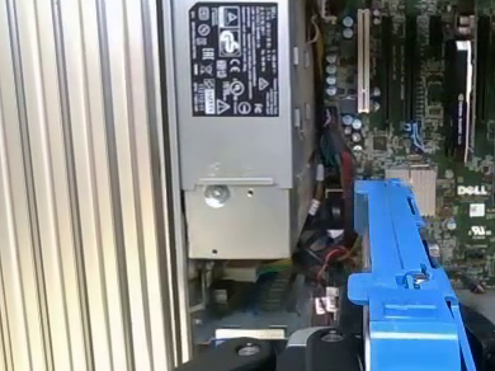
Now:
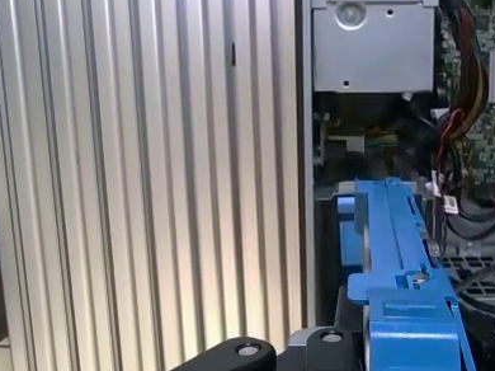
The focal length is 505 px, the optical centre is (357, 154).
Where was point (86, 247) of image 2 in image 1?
[30, 333]
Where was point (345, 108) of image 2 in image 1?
hidden
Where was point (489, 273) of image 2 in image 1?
out of view
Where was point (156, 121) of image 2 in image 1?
[91, 223]
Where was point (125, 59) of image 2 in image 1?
[61, 167]
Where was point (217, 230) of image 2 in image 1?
[149, 320]
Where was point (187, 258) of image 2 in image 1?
[122, 345]
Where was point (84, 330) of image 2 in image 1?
out of view
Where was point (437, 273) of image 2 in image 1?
on the gripper
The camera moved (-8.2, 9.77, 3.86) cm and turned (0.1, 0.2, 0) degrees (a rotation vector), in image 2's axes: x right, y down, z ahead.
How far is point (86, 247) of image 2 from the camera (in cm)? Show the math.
Same point in image 1: (30, 333)
Lens distortion: too large to triangulate
Depth by eye ≈ 46.9 cm
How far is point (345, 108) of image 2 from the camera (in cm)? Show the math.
Same point in image 1: hidden, so can't triangulate
Depth by eye ≈ 32.8 cm
